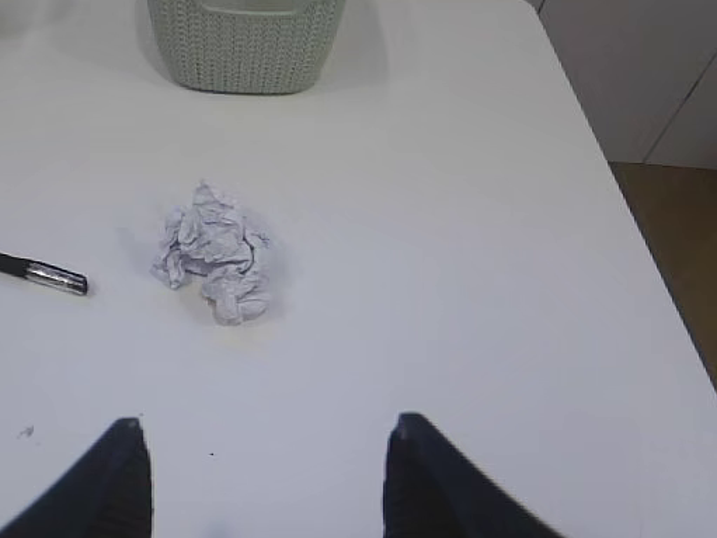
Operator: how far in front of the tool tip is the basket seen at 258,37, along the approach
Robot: 42.8 cm
